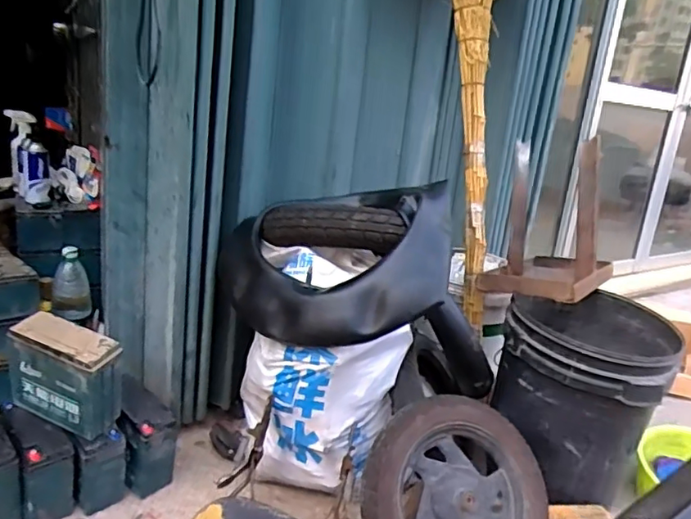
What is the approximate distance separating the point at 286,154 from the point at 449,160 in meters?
0.59

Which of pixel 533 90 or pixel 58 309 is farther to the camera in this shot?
pixel 533 90

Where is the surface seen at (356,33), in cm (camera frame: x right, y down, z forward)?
(2.7, -55.2, 138.6)

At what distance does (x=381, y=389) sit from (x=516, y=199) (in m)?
0.63

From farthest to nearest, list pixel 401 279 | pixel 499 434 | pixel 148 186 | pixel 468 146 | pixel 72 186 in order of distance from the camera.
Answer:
pixel 72 186, pixel 468 146, pixel 148 186, pixel 499 434, pixel 401 279

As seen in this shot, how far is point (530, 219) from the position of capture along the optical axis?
73.02 inches

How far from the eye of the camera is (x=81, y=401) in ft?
3.20

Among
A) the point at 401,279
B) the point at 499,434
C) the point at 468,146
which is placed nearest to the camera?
the point at 401,279

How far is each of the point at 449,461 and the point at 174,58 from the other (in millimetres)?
951

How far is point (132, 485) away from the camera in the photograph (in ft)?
3.58

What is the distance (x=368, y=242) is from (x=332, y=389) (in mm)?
279

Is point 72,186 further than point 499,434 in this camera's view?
Yes

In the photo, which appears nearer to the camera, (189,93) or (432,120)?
(189,93)

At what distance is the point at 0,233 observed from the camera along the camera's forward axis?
210.7cm

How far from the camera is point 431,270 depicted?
1.00m

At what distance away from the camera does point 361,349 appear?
3.517 ft

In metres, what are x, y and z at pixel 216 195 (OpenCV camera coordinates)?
(-0.271, -0.135, 1.196)

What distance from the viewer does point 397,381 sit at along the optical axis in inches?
45.43

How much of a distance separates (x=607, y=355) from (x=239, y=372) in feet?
2.62

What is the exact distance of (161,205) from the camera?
121.2 centimetres

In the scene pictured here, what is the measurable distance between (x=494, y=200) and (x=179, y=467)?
1140 millimetres

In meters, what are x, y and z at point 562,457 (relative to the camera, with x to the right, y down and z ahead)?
(0.444, 0.404, 1.160)

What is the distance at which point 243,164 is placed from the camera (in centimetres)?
124.5
